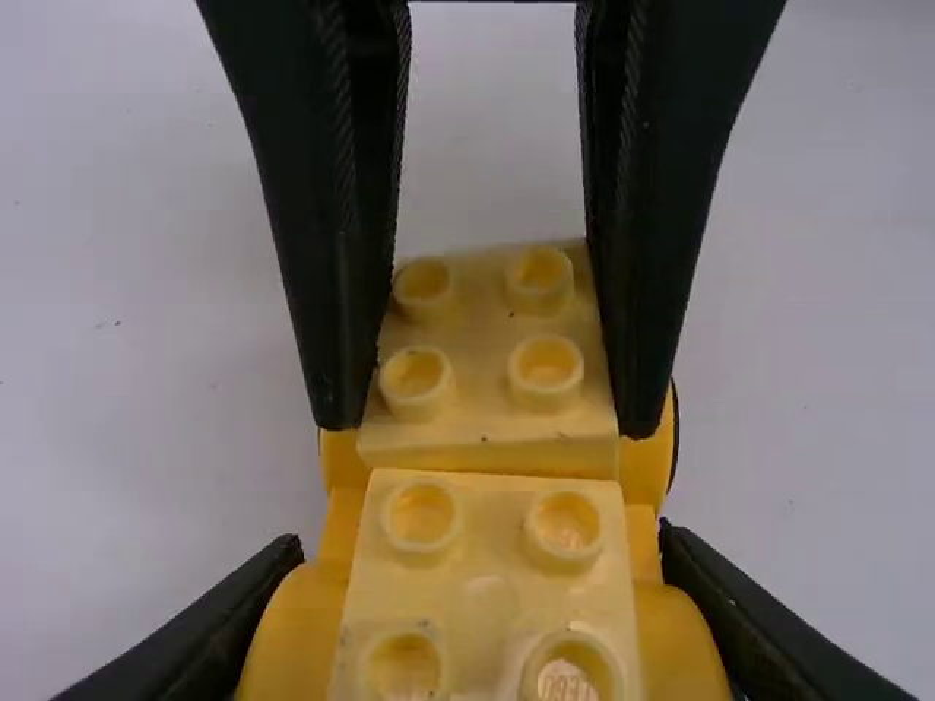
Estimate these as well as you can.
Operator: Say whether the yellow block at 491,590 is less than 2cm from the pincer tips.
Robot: No.
